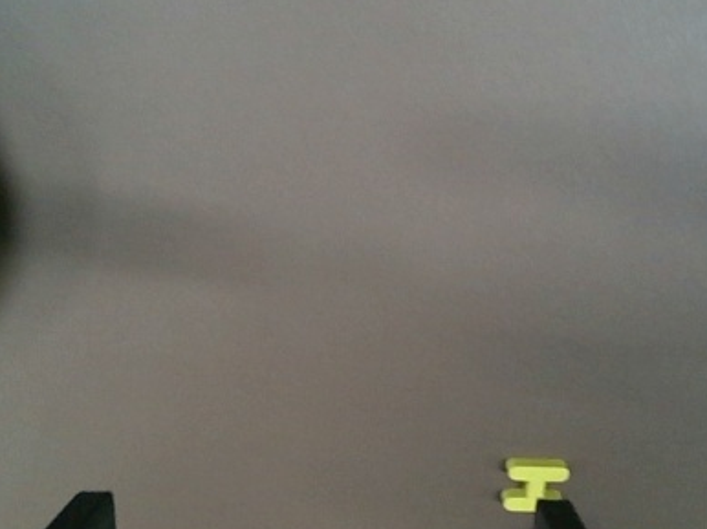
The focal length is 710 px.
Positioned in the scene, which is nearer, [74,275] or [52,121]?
[52,121]

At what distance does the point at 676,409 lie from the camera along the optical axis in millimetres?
366

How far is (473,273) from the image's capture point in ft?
1.113

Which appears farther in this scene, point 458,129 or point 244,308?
point 244,308

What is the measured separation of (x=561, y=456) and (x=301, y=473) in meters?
0.139

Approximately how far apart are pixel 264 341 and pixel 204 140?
10.2cm

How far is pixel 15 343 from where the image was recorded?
1.155 feet

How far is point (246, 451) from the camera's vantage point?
37.5 cm

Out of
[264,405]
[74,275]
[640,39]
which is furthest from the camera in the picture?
[264,405]

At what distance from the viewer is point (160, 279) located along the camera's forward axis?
340 millimetres

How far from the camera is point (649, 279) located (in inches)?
13.39

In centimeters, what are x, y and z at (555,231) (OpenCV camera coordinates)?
(9.5, -1.6, 33.1)

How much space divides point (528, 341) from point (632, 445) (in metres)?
0.088

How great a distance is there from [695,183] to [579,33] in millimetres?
90

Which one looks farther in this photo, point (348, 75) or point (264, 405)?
point (264, 405)

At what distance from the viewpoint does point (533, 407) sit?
1.199ft

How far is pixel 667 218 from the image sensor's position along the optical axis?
0.329 metres

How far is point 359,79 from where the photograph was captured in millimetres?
307

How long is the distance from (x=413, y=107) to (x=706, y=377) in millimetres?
207

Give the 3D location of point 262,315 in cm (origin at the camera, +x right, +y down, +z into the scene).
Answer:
(-4.4, 2.5, 34.7)

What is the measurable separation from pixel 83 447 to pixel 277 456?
102 millimetres

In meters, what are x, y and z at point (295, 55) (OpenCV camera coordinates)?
(-0.024, -0.089, 0.304)

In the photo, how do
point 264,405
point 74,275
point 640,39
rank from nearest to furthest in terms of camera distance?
point 640,39 < point 74,275 < point 264,405
